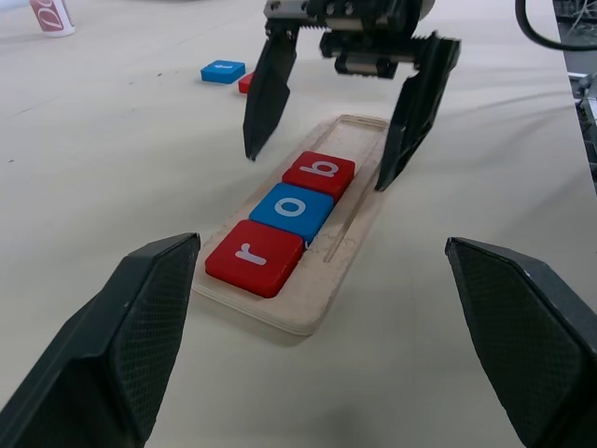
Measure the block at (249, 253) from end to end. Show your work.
Physical span ≈ 3.1 cm
Endpoints: (221, 242), (291, 271)
Span in pixels = sqrt((291 - 221)^2 + (271 - 242)^2) = 76 px
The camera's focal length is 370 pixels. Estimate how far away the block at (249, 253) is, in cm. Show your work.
Depth = focal length * physical span / span in pixels = 370 * 3.1 / 76 = 15.1 cm
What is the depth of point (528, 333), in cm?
6.8
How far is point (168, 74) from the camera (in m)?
0.33
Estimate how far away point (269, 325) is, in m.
0.13
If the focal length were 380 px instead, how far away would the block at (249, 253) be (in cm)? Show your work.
Depth = focal length * physical span / span in pixels = 380 * 3.1 / 76 = 15.5 cm
